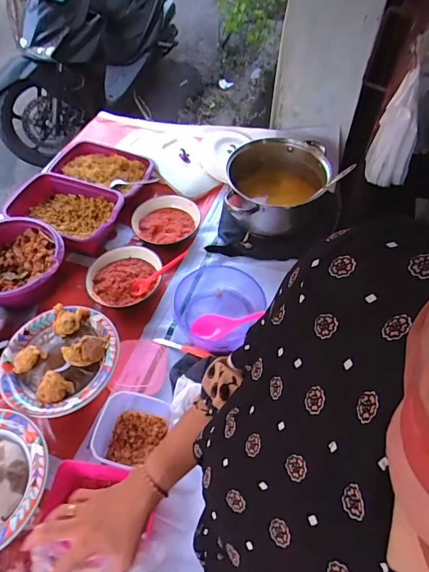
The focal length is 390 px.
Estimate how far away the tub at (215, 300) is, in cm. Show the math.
Edge pixels: (242, 270), (191, 342)
True size ≈ 19.4 cm
Apparent size = √((242 - 191)² + (342 - 270)²) = 88 px
Depth = focal length · true size / apparent size = 390 · 19.4 / 88 = 86.0 cm
